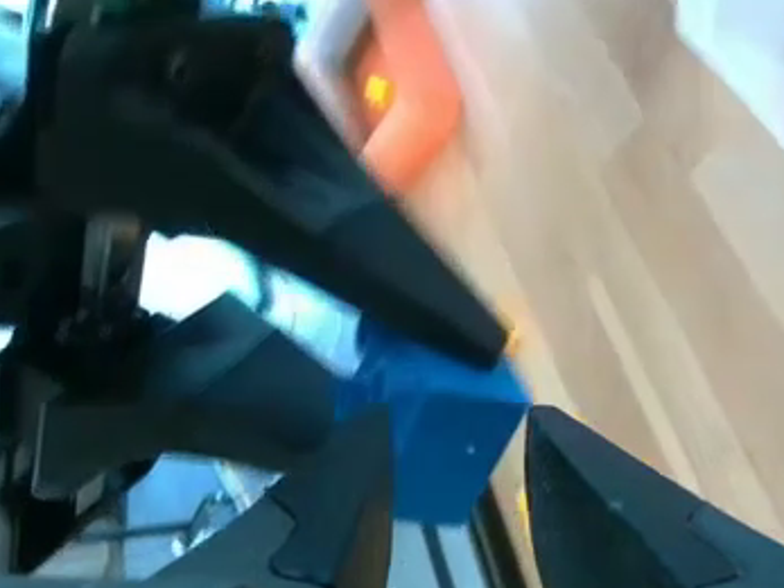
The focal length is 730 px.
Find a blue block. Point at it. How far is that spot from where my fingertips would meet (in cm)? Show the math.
Where the fingertips would meet: at (462, 439), depth ≈ 11.0 cm
Blue block: at (457, 403), depth ≈ 12.5 cm
Forward = object depth − fingertip depth = 12.5 − 11.0 = 1.5 cm
Right of the fingertips ≈ 0.1 cm
Down from the fingertips ≈ -0.3 cm
Total distance = √(forward² + right² + down²) = √(1.5² + 0.1² + (-0.3)²) = 1.5 cm
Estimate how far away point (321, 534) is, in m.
0.066
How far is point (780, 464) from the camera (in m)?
0.352
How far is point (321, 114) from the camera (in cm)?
15.5
